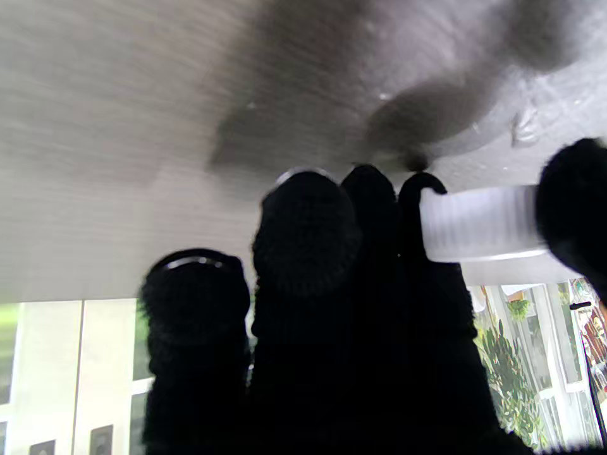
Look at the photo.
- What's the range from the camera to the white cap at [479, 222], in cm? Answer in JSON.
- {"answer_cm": 8}
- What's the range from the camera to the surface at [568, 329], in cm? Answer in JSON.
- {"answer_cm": 103}
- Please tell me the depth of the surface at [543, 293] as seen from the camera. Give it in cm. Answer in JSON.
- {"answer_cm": 103}
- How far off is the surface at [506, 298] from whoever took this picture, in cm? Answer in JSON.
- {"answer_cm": 89}
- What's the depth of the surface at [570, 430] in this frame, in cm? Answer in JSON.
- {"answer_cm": 94}
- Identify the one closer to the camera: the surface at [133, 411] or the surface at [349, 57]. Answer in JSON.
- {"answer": "surface at [349, 57]"}
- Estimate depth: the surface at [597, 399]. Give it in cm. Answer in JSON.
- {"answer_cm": 100}
